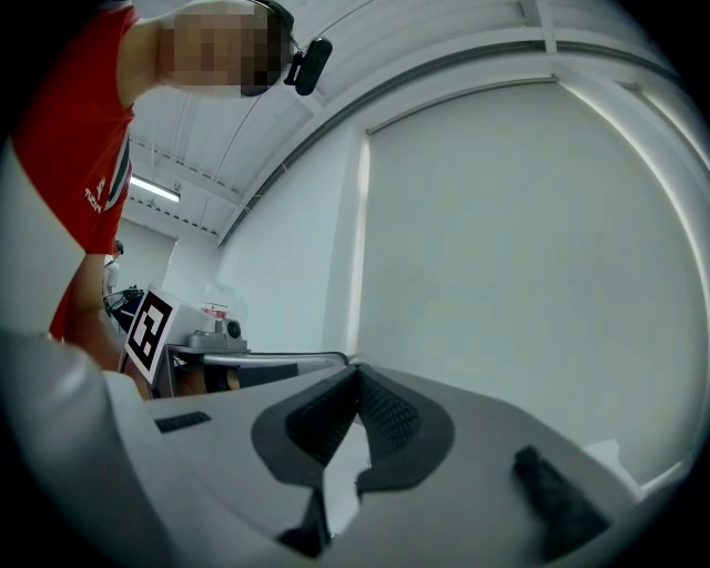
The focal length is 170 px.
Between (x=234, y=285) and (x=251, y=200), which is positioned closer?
(x=234, y=285)

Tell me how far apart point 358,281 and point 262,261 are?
789 mm

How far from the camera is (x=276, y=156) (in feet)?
4.437

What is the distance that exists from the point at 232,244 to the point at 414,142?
9.027ft

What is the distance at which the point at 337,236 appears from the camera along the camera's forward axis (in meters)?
0.656

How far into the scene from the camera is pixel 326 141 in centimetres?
109.0

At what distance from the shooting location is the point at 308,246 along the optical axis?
2.432 feet

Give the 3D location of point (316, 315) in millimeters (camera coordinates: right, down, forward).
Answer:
(-141, 116, 585)

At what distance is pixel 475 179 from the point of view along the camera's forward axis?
0.515 m

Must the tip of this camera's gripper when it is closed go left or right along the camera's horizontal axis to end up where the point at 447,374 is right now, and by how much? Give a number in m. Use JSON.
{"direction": "right", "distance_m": 0.281}

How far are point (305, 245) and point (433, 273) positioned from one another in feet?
1.863

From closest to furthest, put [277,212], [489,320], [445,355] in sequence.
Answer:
[489,320], [445,355], [277,212]

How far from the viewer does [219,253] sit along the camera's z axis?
123.23 inches

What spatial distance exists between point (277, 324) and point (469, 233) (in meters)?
0.877

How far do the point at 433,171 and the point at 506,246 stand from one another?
0.471 meters

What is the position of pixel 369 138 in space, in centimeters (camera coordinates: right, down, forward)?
(10.5, -108.9, 102.0)

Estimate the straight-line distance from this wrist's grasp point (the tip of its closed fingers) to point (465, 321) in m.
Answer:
0.478

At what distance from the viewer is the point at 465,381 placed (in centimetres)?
39.3

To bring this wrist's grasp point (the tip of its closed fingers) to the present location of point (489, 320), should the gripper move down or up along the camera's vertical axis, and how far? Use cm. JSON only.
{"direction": "down", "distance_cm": 5.4}

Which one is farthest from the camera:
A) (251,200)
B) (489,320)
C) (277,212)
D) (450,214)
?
(251,200)

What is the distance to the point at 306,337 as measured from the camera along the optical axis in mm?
589

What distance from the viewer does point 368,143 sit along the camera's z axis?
1003 mm

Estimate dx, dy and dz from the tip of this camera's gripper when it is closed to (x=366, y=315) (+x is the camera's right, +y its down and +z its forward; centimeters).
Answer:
(4.9, 7.6, 54.6)

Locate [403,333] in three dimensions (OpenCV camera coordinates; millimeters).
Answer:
(162, 172, 548)

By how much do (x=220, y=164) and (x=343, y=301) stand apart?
2.432m

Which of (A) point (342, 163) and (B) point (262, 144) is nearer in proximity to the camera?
(A) point (342, 163)

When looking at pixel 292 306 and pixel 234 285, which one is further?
pixel 234 285
